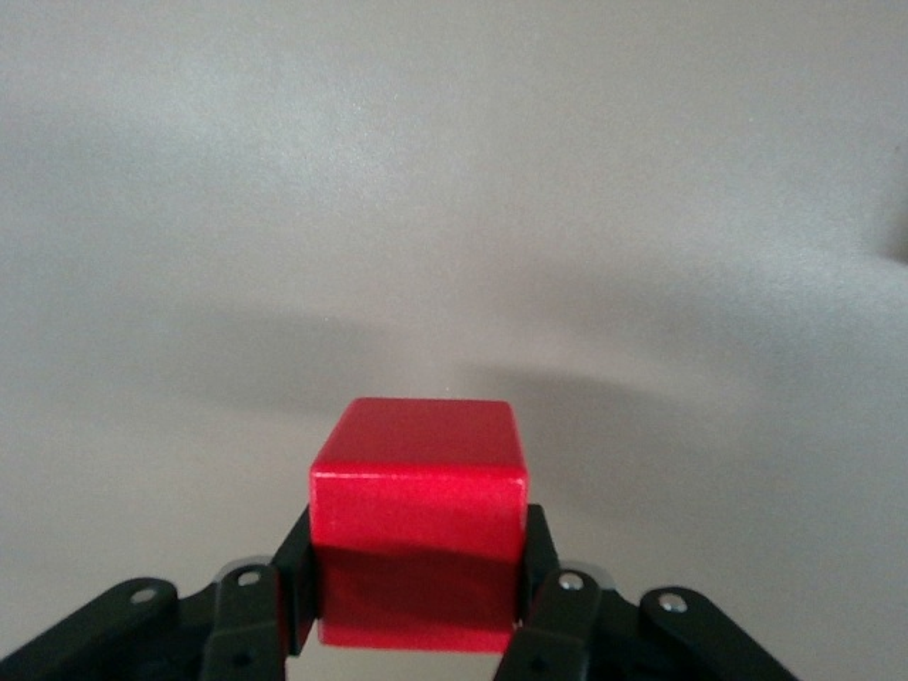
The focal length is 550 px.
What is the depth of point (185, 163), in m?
0.262
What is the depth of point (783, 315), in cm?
25.3
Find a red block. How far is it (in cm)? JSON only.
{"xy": [420, 481], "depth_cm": 12.4}
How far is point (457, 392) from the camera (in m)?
0.276
